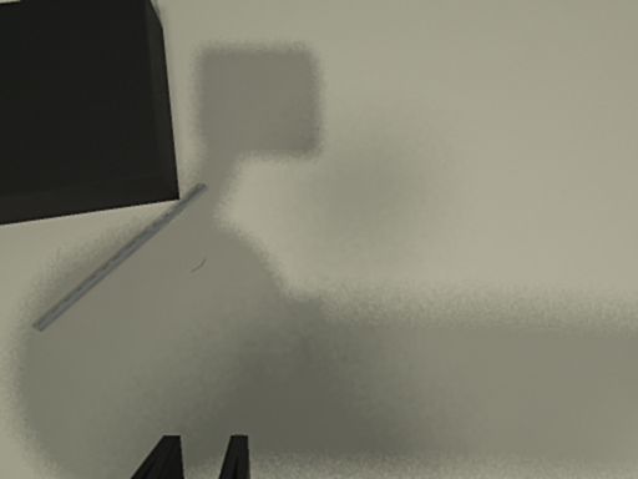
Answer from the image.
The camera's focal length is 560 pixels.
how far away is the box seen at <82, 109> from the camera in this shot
about 20 centimetres
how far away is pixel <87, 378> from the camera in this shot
about 21 centimetres
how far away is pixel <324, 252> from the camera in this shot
about 22 centimetres
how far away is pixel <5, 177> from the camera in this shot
about 19 centimetres
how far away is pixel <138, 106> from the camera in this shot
about 20 centimetres
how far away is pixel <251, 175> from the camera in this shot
about 23 centimetres
